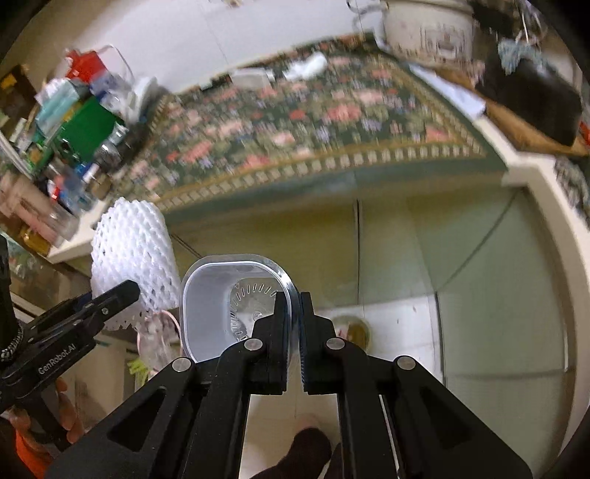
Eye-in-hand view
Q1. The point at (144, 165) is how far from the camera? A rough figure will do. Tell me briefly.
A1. 434 millimeters.

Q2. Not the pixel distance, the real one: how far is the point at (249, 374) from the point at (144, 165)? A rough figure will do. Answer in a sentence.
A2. I'd say 542 millimeters.

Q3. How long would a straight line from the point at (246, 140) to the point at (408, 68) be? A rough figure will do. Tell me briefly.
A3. Just about 437 millimeters.

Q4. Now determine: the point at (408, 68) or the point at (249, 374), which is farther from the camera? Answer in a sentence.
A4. I'd go with the point at (408, 68).

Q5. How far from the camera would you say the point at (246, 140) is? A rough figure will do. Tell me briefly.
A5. Looks like 336 millimeters.

